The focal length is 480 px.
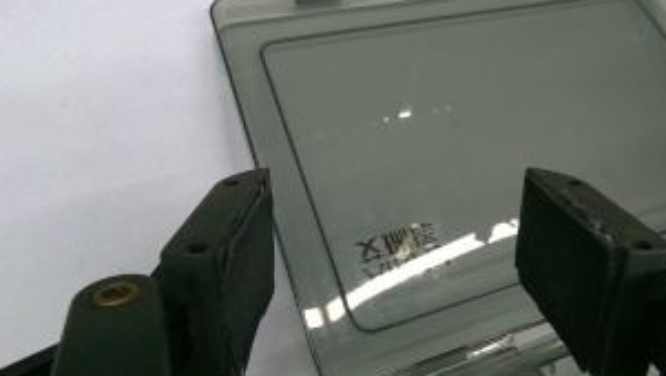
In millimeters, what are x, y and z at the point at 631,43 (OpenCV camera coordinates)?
(133, -65, 206)

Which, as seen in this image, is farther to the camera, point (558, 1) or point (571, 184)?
point (558, 1)

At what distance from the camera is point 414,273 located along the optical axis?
0.156m

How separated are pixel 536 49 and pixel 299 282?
13.6 centimetres

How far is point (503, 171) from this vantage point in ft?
0.571

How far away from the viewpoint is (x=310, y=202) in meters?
0.160

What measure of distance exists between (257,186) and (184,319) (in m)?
0.031

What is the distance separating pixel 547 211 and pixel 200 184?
0.107m

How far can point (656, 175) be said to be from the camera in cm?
18.4

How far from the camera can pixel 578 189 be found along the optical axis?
9.2 centimetres

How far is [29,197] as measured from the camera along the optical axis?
0.484ft

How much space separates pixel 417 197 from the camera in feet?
0.543

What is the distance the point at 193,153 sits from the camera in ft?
0.525

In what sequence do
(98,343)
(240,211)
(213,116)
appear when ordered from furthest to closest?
(213,116) → (240,211) → (98,343)

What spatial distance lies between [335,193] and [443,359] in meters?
0.064

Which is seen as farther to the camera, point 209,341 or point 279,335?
point 279,335

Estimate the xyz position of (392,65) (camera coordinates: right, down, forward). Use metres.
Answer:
(0.023, -0.046, 0.182)

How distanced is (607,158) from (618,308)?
0.429 ft

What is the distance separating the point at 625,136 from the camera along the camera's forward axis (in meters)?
0.188

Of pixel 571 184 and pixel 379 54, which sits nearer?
pixel 571 184

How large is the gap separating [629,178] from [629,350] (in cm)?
13.0

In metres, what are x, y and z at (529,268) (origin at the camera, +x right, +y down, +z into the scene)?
(0.042, 0.017, 0.099)

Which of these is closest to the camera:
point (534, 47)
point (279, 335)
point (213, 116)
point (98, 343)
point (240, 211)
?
point (98, 343)
